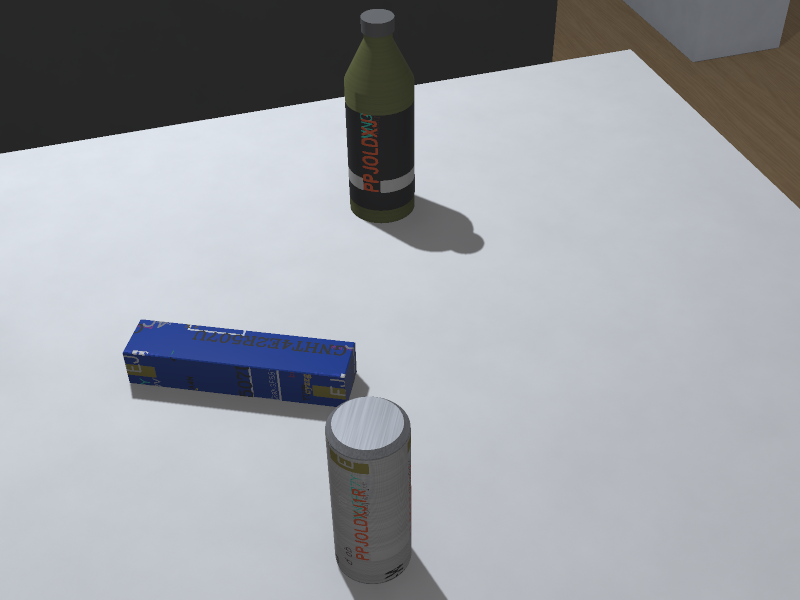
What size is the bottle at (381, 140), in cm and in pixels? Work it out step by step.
Actual size ≈ 20.6 cm
Edges: (375, 9), (385, 222)
Apparent size = √((385 - 375)² + (222 - 9)²) = 213 px
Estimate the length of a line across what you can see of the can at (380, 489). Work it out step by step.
Actual size ≈ 5.1 cm
Edges: (330, 490), (410, 489)
Apparent size = √((410 - 330)² + (490 - 489)²) = 80 px
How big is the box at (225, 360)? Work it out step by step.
Actual size ≈ 18.7 cm
Edges: (124, 350), (355, 375)
Apparent size = √((355 - 124)² + (375 - 350)²) = 232 px
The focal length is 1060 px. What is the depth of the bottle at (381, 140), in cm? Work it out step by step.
Distance = focal length × actual size / apparent size = 1060 × 20.6 / 213 = 102.5 cm
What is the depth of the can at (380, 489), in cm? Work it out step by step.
Distance = focal length × actual size / apparent size = 1060 × 5.1 / 80 = 67.6 cm
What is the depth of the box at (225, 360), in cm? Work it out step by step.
Distance = focal length × actual size / apparent size = 1060 × 18.7 / 232 = 85.4 cm
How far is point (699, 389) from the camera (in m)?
0.857
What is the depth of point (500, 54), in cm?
154.3
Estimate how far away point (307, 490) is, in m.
0.781
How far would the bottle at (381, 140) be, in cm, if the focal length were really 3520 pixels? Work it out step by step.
Distance = focal length × actual size / apparent size = 3520 × 20.6 / 213 = 340.4 cm
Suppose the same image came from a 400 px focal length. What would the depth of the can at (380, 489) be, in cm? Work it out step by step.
Distance = focal length × actual size / apparent size = 400 × 5.1 / 80 = 25.5 cm
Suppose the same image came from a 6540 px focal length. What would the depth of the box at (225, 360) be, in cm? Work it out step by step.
Distance = focal length × actual size / apparent size = 6540 × 18.7 / 232 = 527.1 cm
